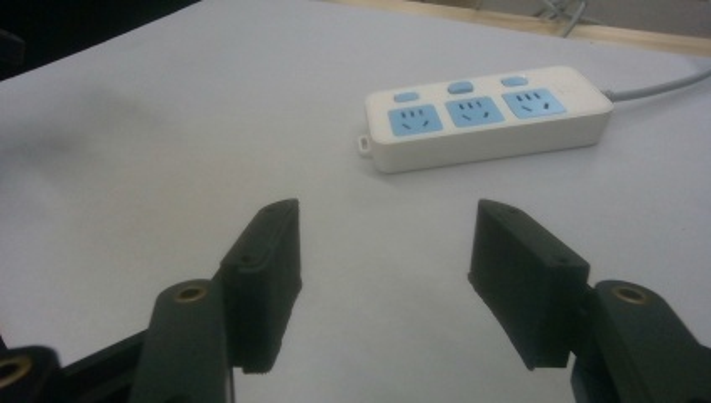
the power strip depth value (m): 0.25
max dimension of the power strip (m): 0.17
